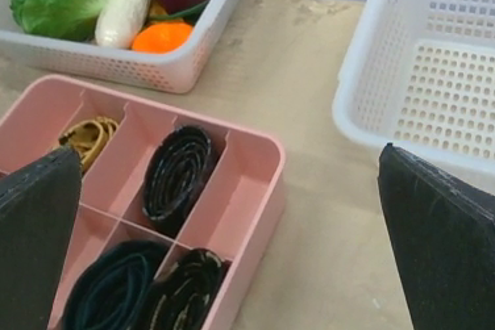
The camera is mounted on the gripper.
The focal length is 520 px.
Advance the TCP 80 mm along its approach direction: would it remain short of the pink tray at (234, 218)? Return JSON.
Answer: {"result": true}
